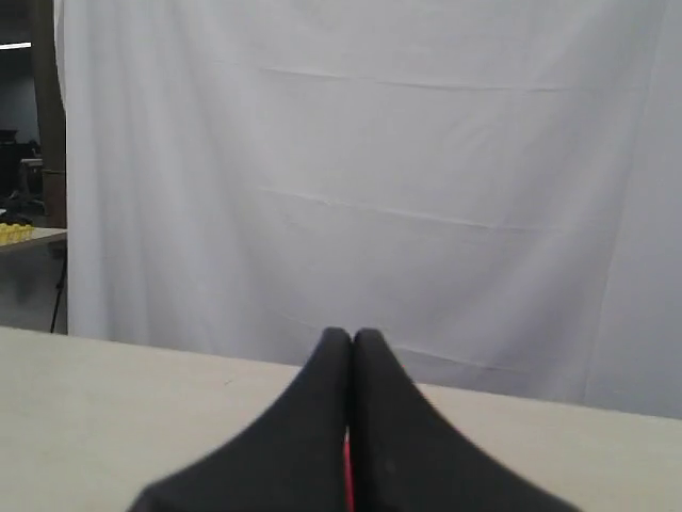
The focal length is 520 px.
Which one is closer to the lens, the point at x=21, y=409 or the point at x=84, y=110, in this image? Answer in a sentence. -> The point at x=21, y=409 is the nearer one.
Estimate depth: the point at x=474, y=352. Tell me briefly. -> Around 106.4 cm.
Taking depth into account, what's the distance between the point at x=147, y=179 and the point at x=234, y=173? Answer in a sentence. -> My estimate is 19.4 cm.
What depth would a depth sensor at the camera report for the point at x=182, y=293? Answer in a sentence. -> I'd say 118.6 cm.
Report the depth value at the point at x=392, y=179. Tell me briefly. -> Looks like 105.6 cm.
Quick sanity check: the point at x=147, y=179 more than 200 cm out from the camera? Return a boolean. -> false
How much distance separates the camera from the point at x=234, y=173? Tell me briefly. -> 112.8 cm, roughly.
